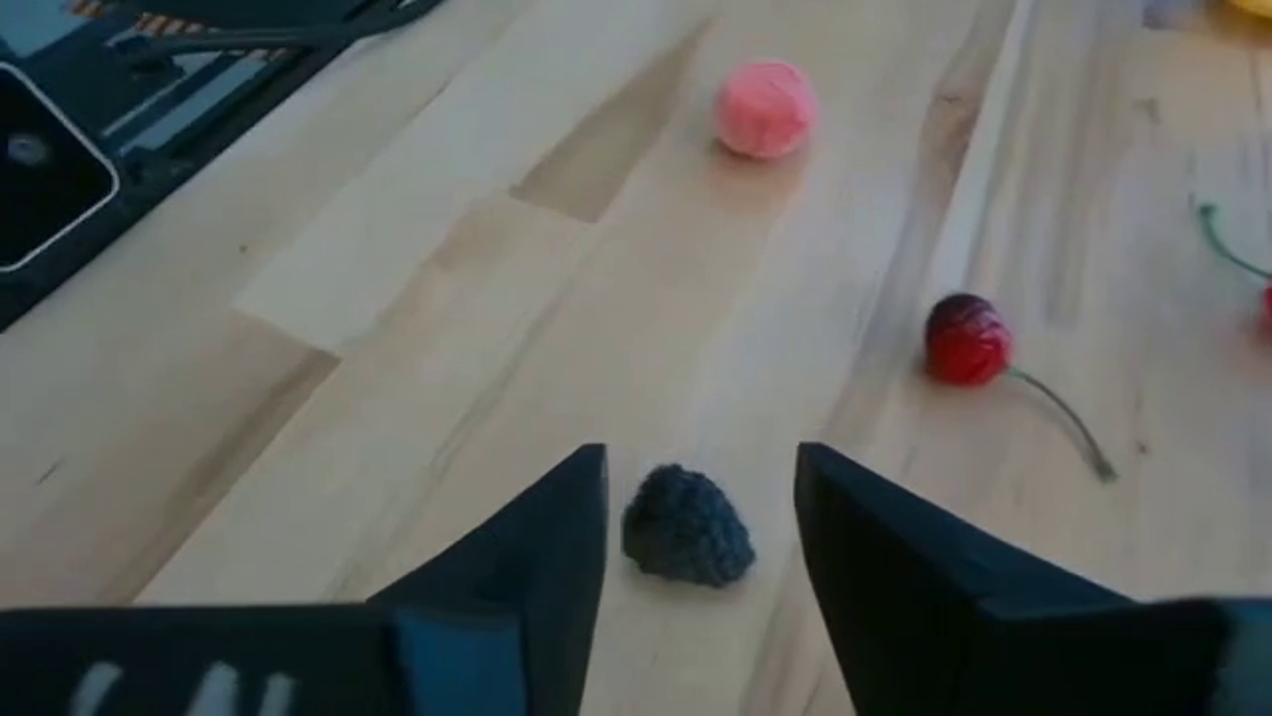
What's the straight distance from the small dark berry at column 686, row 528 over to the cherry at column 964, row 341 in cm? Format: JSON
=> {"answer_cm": 8.0}
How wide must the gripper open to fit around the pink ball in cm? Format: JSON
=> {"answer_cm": 2.9}
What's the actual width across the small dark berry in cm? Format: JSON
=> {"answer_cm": 2.6}
